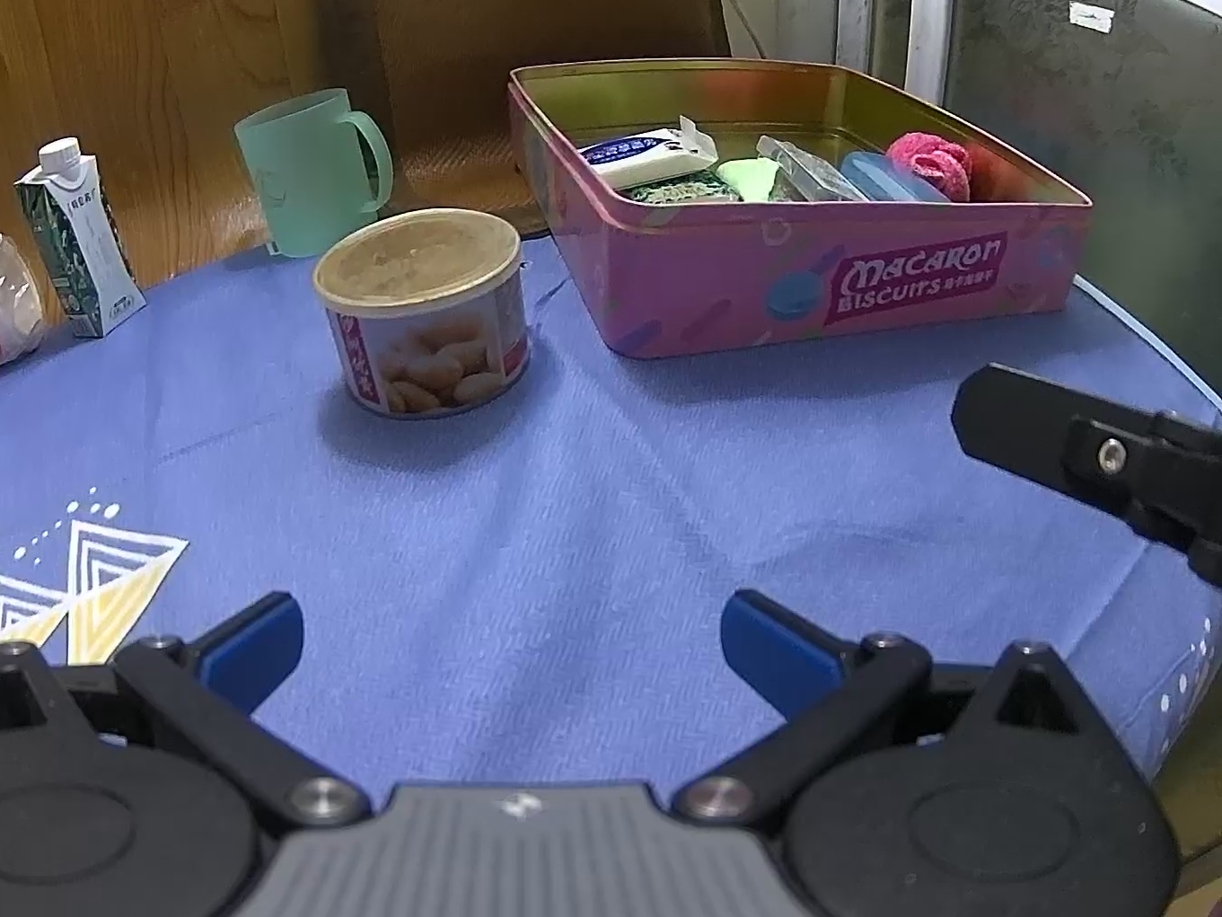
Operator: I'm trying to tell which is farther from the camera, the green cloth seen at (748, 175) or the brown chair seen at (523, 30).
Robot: the brown chair
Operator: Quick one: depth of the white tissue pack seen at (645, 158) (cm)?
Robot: 35.4 cm
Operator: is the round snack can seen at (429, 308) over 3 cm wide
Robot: yes
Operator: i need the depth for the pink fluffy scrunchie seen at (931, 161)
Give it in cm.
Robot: 33.9 cm
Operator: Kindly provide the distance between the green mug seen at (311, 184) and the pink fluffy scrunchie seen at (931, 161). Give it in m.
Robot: 0.395 m
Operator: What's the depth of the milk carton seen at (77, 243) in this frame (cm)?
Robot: 32.6 cm
